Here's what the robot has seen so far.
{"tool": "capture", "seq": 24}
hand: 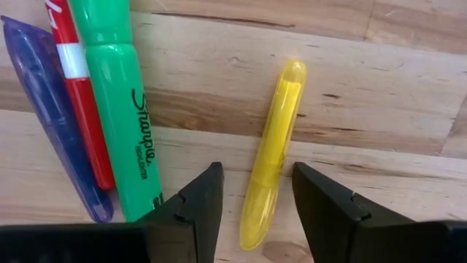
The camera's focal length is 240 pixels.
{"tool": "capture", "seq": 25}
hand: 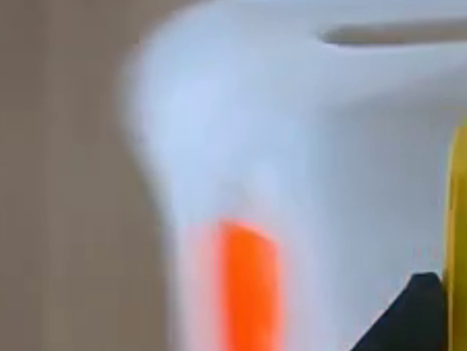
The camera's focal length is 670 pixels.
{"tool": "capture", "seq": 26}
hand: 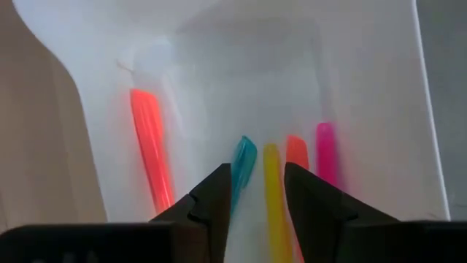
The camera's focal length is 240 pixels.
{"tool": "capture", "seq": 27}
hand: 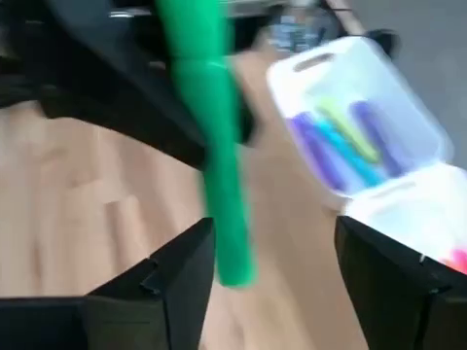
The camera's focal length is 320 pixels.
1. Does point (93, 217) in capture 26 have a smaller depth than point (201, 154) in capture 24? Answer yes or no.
No.
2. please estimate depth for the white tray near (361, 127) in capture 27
About 42.1 cm.
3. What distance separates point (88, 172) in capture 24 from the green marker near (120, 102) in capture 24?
About 3.5 cm.
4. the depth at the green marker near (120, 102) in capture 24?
About 8.0 cm.
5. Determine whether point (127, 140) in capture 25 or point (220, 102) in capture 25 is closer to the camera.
Point (220, 102) in capture 25.
